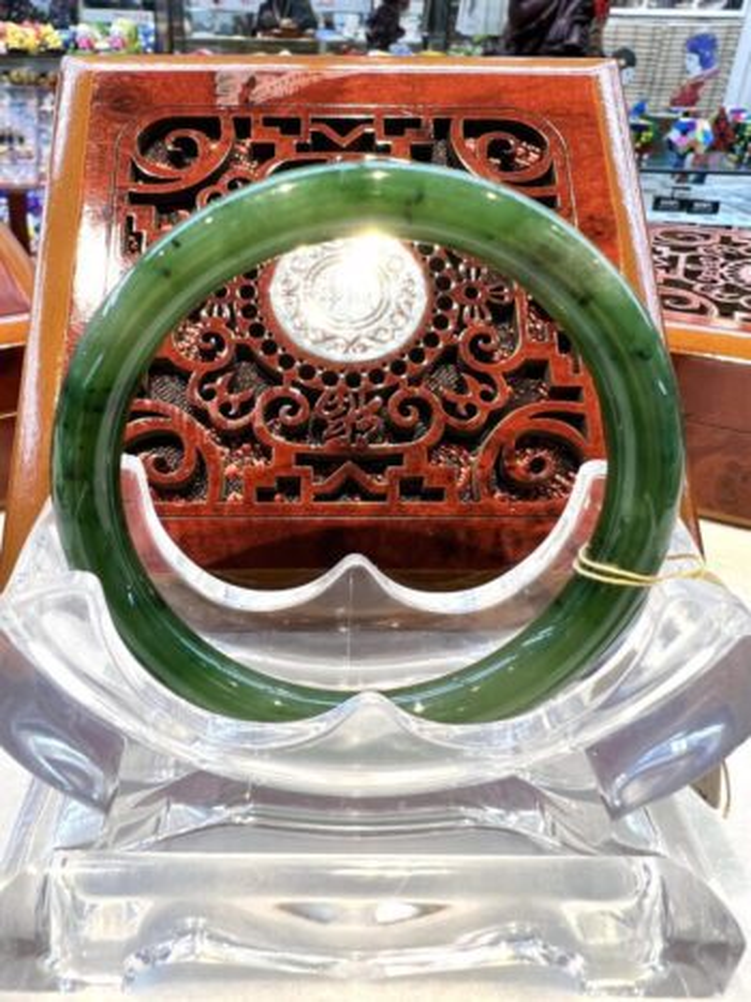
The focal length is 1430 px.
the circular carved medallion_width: 25 mm.
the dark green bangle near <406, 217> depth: 173 mm.
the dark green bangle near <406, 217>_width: 77 mm.
